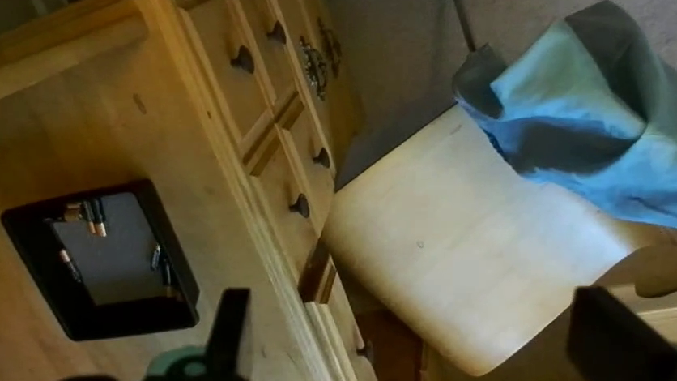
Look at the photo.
Q: Depth reading at the tray @ (104, 324)? A rough figure will do.
A: 67cm
Q: For this image, determine the depth of the point at (180, 280). A rough figure will do.
A: 62cm
Q: What is the distance between the tray @ (104, 324) and the point at (219, 121), measured point to point? A rough figure will do.
A: 29cm
Q: is the camera less than 200cm away from the point at (643, 3)
(yes/no)
A: Yes
Q: depth from camera for the point at (219, 121)
A rough figure will do.
A: 59cm
Q: Please give distance of the point at (287, 304) from the point at (385, 339). A rough figure will do.
A: 50cm
Q: Give me the depth of the point at (385, 339). A rough figure will do.
A: 112cm
